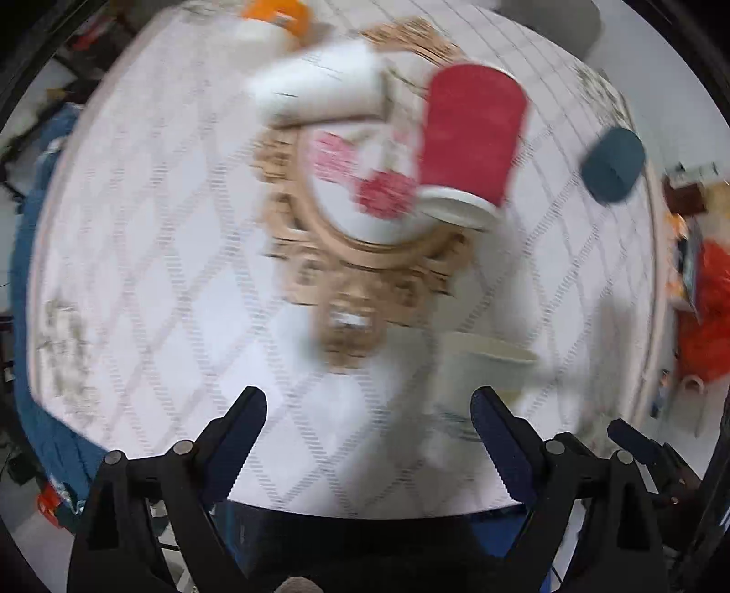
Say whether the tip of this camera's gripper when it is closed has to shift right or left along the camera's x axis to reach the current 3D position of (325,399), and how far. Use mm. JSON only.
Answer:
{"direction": "left", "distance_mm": 36}

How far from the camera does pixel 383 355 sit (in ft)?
0.70

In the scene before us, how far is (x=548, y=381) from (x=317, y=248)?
253mm

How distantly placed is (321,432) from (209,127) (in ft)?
0.98

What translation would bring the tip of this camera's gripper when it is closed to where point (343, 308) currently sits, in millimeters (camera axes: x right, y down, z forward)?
(-21, -37, 80)

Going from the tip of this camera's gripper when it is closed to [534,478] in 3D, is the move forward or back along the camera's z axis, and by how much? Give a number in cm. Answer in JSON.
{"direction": "back", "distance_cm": 7.7}

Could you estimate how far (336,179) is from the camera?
0.21 metres

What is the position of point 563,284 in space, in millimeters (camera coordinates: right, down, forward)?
(196, -26, 235)

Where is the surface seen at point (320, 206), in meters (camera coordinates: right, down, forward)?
(-0.039, -0.081, 0.206)

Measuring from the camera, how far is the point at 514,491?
0.06 m

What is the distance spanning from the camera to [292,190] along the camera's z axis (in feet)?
0.67

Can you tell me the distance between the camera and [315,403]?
0.21 meters

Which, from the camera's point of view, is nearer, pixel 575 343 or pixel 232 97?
pixel 232 97

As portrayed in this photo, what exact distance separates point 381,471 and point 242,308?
18.3cm

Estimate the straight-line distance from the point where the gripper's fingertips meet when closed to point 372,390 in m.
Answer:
0.09

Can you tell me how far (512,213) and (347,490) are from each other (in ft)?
0.98

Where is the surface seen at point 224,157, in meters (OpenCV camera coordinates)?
(-0.129, -0.135, 0.195)

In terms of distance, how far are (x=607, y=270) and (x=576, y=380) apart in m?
0.14

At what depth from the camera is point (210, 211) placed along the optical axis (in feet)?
0.64

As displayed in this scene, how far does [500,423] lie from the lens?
80mm

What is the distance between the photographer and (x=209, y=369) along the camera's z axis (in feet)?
0.66

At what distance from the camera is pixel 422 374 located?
0.22 meters

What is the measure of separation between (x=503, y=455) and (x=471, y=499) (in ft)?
0.76
